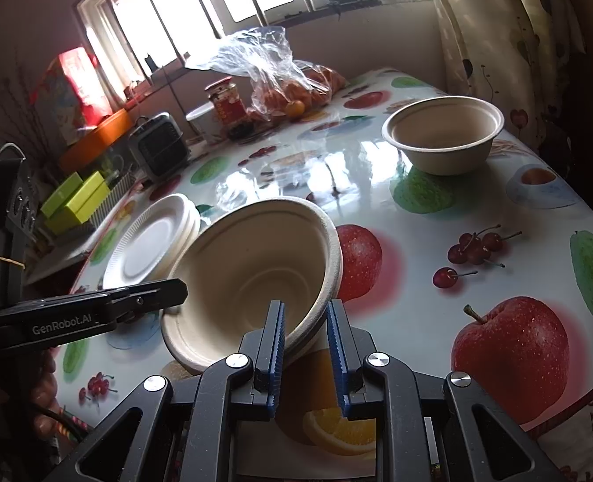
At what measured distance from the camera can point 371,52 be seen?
60.1cm

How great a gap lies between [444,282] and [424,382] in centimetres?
11.9

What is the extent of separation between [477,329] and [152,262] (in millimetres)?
330

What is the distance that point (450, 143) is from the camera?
263mm

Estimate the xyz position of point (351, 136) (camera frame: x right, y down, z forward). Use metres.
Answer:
(0.081, -0.154, 0.373)

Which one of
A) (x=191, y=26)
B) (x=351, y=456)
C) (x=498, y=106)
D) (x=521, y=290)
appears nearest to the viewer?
(x=351, y=456)

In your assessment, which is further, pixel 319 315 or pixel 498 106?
pixel 498 106

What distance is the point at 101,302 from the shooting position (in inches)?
4.17

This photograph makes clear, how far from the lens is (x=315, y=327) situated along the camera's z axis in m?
0.12

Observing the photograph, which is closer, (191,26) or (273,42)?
(273,42)

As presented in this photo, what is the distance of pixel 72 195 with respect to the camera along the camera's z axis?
54.3 cm

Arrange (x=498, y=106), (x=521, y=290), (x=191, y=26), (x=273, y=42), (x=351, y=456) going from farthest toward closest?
1. (x=191, y=26)
2. (x=273, y=42)
3. (x=498, y=106)
4. (x=521, y=290)
5. (x=351, y=456)

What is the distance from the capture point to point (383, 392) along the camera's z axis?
6.6 cm

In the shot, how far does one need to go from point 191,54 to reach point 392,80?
61.0cm

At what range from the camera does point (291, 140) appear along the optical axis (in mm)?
435

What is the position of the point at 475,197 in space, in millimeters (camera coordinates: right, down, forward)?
(163, -39, 205)

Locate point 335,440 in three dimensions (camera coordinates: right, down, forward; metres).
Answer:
(0.022, 0.115, 0.123)

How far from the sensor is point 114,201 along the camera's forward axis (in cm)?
63.0

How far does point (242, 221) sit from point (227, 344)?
0.302 feet

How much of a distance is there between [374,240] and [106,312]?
200mm

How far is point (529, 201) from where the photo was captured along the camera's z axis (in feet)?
0.57

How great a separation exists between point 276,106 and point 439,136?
358mm

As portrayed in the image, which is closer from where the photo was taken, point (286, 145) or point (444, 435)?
point (444, 435)
